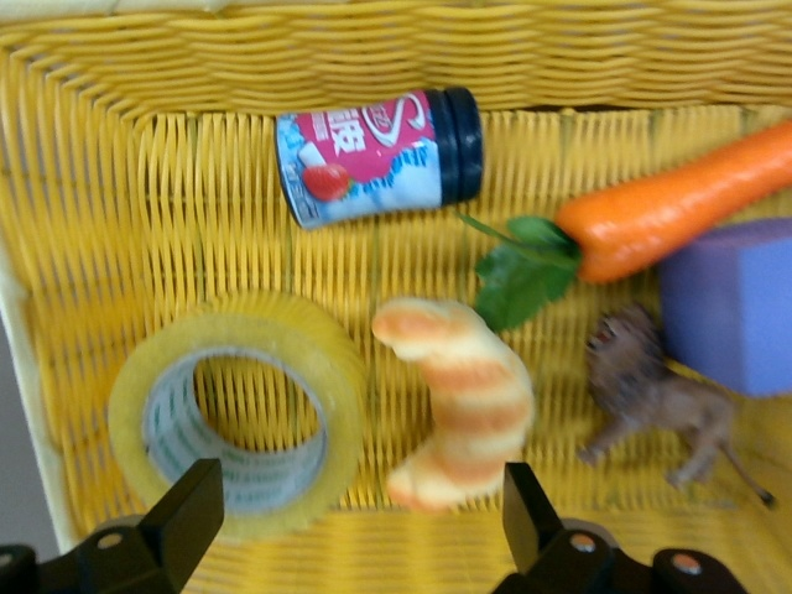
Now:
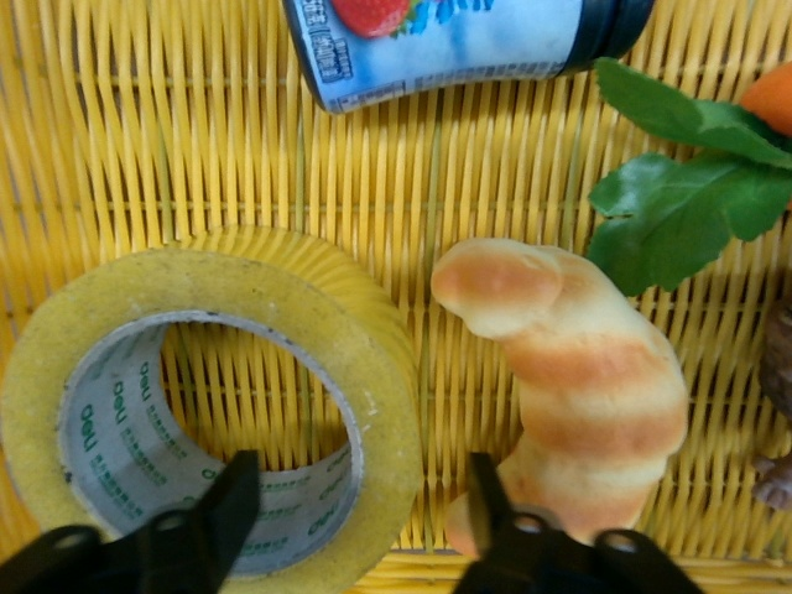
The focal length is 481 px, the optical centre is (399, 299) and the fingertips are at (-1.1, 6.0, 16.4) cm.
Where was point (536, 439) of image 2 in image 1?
[440, 424]
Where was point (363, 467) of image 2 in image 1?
[327, 441]
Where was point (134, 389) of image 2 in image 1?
[179, 395]
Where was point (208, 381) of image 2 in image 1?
[225, 390]
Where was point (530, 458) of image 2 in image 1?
[438, 437]
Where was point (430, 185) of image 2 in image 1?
[372, 262]
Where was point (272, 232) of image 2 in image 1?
[271, 293]
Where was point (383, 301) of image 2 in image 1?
[343, 336]
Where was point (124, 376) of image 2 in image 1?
[175, 387]
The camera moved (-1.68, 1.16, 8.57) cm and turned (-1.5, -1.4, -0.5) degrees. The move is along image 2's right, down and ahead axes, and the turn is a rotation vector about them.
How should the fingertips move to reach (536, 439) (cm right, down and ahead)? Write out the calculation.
In image 1: (440, 424)
Lens distortion: small
With the camera's turn undone = (440, 424) rotated by (1.5, 1.4, 0.5) degrees = (451, 411)
Parallax in x = 451 - 536 = -85 px
Pixels from centre = 451 - 399 = 52 px
Depth = (focal length * move right - pixels from centre * move ahead) / parallax = (481 * (-1.68) - 52 * 8.57) / (-85) = (-808.08 - 445.64) / (-85) = -1253.72 / (-85) = 14.7 cm
Right of the camera = (x - centre x) * depth / focal length = (536 - 399) * 14.7 / 481 = 4.2 cm
Down from the camera = (y - centre y) * depth / focal length = (439 - 299) * 14.7 / 481 = 4.3 cm
Offset = (right, down, depth) - fingertips = (4.2, 4.3, 14.7) - (-1.1, 6.0, 16.4) = (5.3, -1.7, -1.7) cm
Is that point where the fingertips would close? no
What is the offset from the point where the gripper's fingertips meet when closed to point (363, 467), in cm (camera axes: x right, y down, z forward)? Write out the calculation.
In image 1: (327, 441)
Lens distortion: small
With the camera's turn undone = (327, 441) rotated by (1.5, 1.4, 0.5) degrees = (338, 426)
Parallax in y = 426 - 467 = -41 px
Pixels from centre = 426 - 299 = 127 px
Depth = (focal length * move down - pixels from centre * move ahead) / parallax = (481 * 1.16 - 127 * 8.57) / (-41) = (557.96 - 1088.39) / (-41) = -530.43 / (-41) = 12.9 cm
Right of the camera = (x - centre x) * depth / focal length = (363 - 399) * 12.9 / 481 = -1.0 cm
Down from the camera = (y - centre y) * depth / focal length = (467 - 299) * 12.9 / 481 = 4.5 cm
Offset = (right, down, depth) - fingertips = (-1.0, 4.5, 12.9) - (-1.1, 6.0, 16.4) = (0.1, -1.5, -3.5) cm
Is that point where the fingertips would close? maybe
